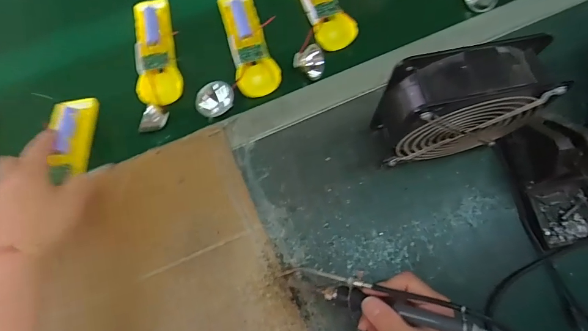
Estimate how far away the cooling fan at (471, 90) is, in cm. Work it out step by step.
Edge pixels: (370, 123), (572, 82)
Actual size: about 21.5 cm
Size in pixels = sqrt((572 - 370)^2 + (123 - 82)^2) = 206 px
Focal length: about 370 px
Depth = focal length * actual size / size in pixels = 370 * 21.5 / 206 = 38.6 cm
